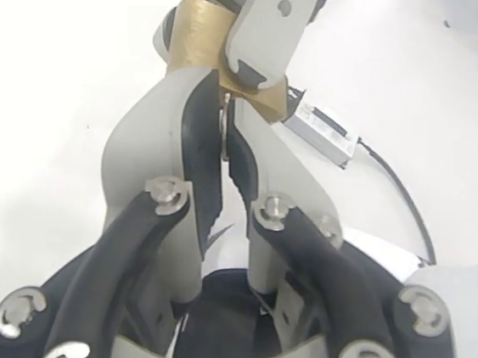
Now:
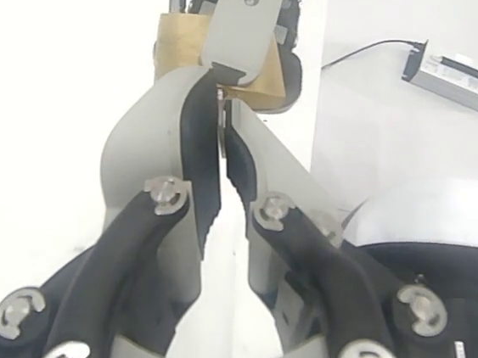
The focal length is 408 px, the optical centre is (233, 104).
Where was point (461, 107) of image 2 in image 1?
[320, 155]
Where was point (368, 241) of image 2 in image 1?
[227, 266]
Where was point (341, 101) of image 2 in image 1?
hidden
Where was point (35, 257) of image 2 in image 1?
out of view
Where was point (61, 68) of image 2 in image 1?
out of view
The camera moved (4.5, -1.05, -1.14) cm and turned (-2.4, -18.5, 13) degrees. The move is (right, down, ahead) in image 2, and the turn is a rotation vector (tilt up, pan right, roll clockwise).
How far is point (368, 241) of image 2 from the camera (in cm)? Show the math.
Match in image 1: (227, 266)
Lens distortion: small
Without the rotation = (227, 266) rotated by (2.4, 18.5, -13) degrees = (398, 238)
Parallax in x = 398 - 368 = 30 px
Pixels from centre = 398 - 233 = 165 px
Depth = (focal length * move right - pixels from centre * move ahead) / parallax = (408 * 4.5 - 165 * (-1.14)) / 30 = (1836 - (-188.1)) / 30 = 2024.1 / 30 = 67.5 cm
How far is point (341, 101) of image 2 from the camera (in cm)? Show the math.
Match in image 1: hidden, so can't triangulate
Depth: about 119.1 cm
